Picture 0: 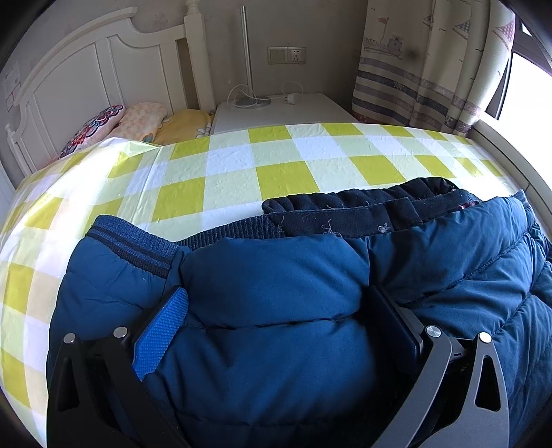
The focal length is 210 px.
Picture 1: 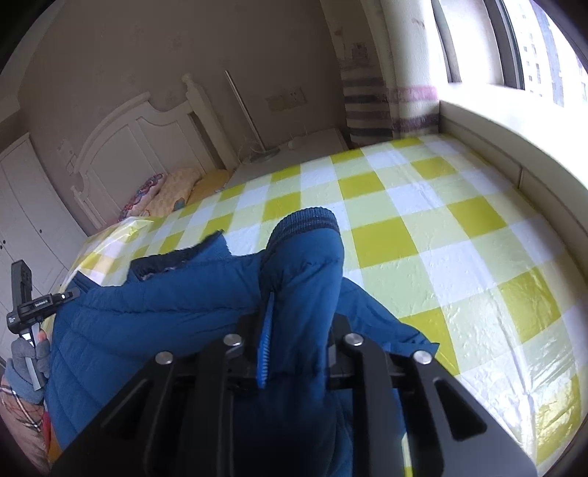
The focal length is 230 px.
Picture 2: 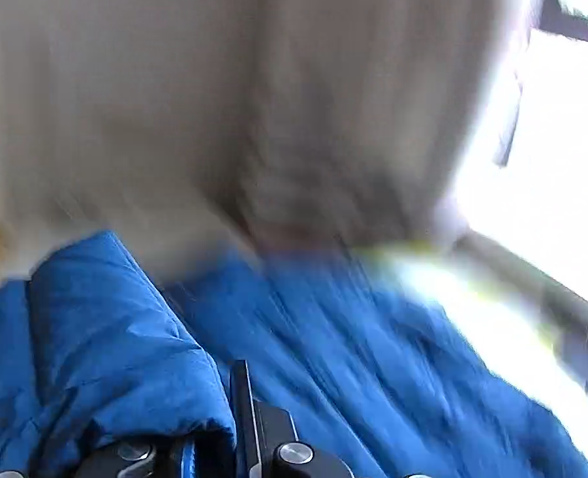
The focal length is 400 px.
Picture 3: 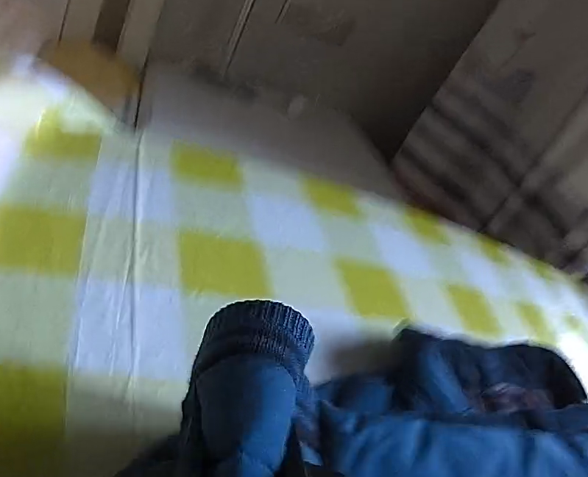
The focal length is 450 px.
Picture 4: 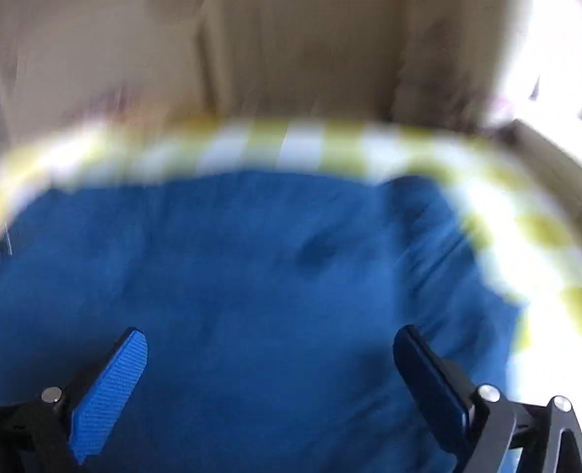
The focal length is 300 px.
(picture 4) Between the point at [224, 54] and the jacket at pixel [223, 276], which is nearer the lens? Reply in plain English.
The jacket at pixel [223, 276] is nearer.
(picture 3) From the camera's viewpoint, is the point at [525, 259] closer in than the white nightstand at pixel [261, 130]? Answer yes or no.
Yes
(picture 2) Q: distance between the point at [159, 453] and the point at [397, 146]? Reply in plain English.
Around 66.1 cm, point to point.
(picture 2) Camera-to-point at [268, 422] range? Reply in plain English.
8.7 cm or so.
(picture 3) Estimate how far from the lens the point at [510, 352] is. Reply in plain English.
Approximately 30.0 cm.
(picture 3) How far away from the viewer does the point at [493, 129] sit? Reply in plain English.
90.6 cm from the camera.
